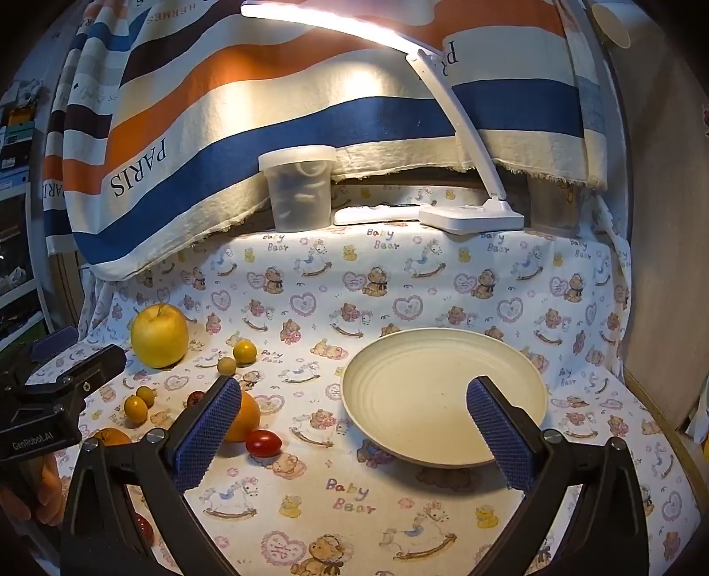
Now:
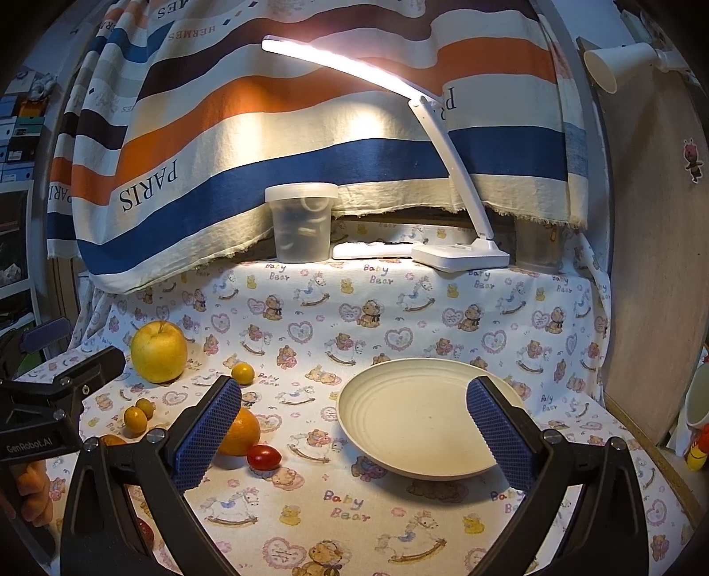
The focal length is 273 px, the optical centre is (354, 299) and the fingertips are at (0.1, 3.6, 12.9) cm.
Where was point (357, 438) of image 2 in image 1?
[363, 420]
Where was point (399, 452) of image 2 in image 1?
[407, 435]
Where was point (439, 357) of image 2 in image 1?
[452, 327]
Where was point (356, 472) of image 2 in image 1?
[361, 458]
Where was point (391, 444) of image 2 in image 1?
[398, 426]
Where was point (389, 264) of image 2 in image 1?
[394, 228]
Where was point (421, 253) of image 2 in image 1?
[429, 215]
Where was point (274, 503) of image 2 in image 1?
[274, 493]
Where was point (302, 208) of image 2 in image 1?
[298, 173]
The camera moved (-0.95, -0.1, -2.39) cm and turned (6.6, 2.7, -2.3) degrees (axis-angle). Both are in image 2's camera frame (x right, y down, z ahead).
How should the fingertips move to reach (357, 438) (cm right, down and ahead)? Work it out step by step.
Same point in image 1: (363, 420)
Lens distortion: too large to triangulate
Depth ≈ 22.1 cm
Right of the camera ≈ 0.3 cm
Down from the camera ≈ 12.5 cm
From the fingertips = (right, down, depth) - fingertips = (0.3, 12.5, 22.1) - (0.1, 3.6, 12.9) = (0.2, 8.9, 9.2) cm
Between the fingers? no
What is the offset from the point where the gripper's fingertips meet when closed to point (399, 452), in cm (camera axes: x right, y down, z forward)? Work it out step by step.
Same point in image 1: (407, 435)
Lens distortion: too large to triangulate
Depth ≈ 21.1 cm
Right of the camera ≈ 4.0 cm
Down from the camera ≈ 13.5 cm
From the fingertips = (right, down, depth) - fingertips = (4.0, 13.5, 21.1) - (0.1, 3.6, 12.9) = (3.9, 9.9, 8.2) cm
Between the fingers? no
